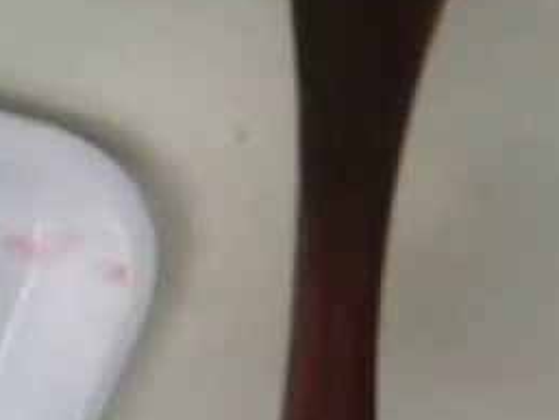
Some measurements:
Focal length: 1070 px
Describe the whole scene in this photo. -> A long, dark reddish-brown object, wider at the top and narrower further down, runs from the top to the bottom of the view. To its left is part of a white object with a rounded edge and a few pink marks. Both are on a plain, pale greyish-beige surface, and the picture is somewhat blurry.
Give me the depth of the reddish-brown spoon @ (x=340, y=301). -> around 9.7 cm
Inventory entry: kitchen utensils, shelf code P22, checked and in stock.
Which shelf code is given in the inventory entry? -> Shelf code P22
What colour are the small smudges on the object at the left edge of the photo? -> The smudges are pinkish-red.
